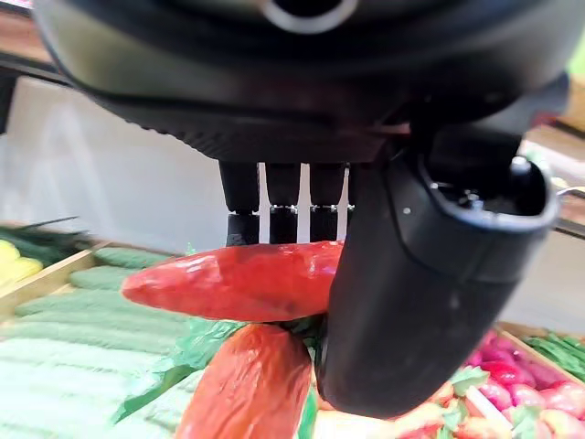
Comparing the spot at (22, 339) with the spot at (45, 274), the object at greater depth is the spot at (45, 274).
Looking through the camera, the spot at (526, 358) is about 60.9 centimetres away.
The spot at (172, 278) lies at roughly 8.4 centimetres from the camera.
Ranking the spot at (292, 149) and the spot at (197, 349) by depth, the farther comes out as the spot at (197, 349).
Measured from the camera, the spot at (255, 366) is 8.7 centimetres away.
